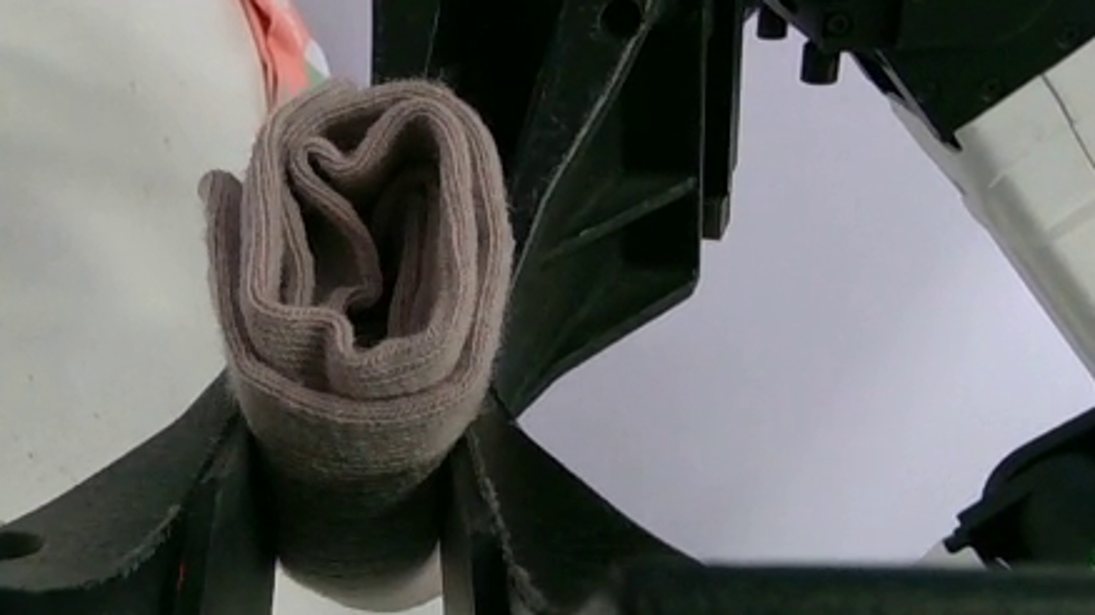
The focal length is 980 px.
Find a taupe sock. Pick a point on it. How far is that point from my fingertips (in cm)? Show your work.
Where the fingertips would meet: at (367, 370), depth ~ 14.9 cm
Taupe sock: at (363, 233), depth ~ 11.4 cm
Ahead = object depth - fingertip depth = 11.4 - 14.9 = -3.5 cm
Right of the fingertips ~ 0.1 cm
Down from the fingertips ~ -2.0 cm
Straight-line distance = sqrt(ahead**2 + right**2 + down**2) = sqrt((-3.5)**2 + 0.1**2 + (-2.0)**2) = 4.0 cm
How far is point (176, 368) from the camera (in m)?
0.484
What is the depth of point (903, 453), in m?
0.697
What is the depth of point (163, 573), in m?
0.071
